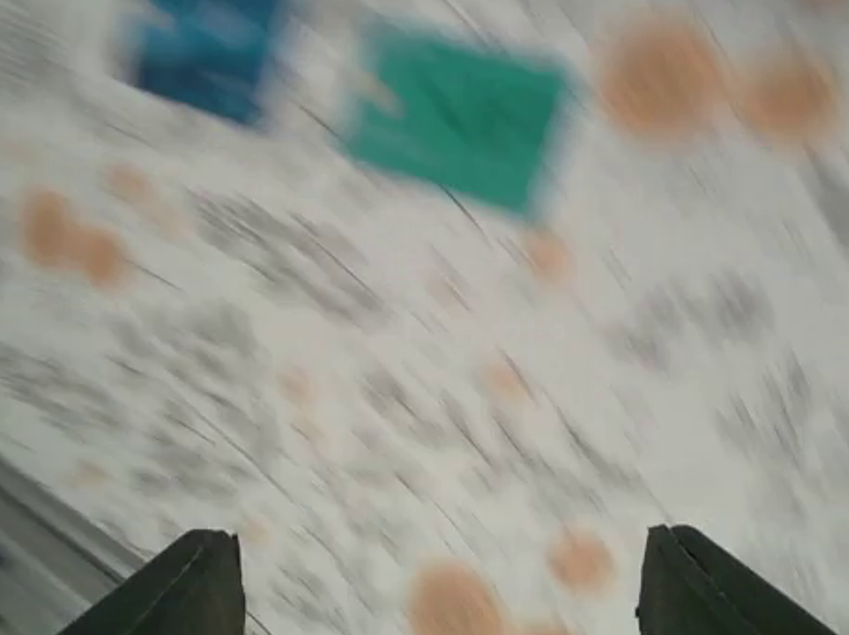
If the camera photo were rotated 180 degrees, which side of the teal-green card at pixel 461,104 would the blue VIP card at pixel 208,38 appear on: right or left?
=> right
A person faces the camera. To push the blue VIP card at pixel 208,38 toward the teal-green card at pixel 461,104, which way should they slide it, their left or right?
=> left
